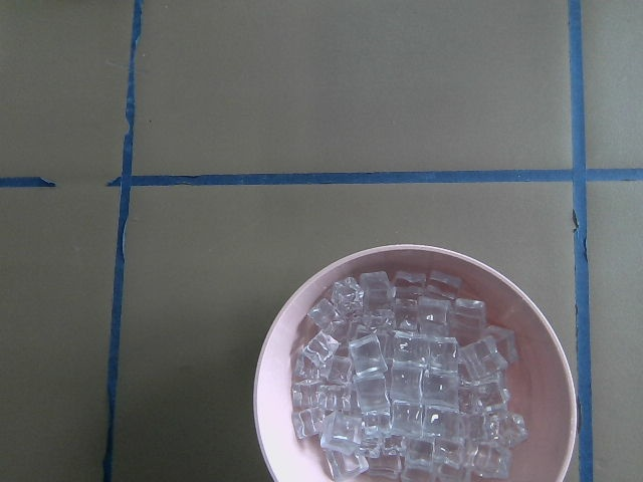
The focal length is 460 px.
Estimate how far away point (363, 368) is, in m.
0.344
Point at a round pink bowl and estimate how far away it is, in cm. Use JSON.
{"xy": [539, 379], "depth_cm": 31.8}
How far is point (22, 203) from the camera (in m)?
0.458
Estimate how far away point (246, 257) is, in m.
0.421
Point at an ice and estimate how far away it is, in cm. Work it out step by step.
Pixel: (365, 350)
Endpoints: (362, 338), (372, 372)
Span in the image = √((372 - 362)² + (372 - 338)²) = 35 px
Real span ≈ 2.6 cm
Depth = focal length × real span / span in the image = 460 × 2.6 / 35 = 34.2 cm
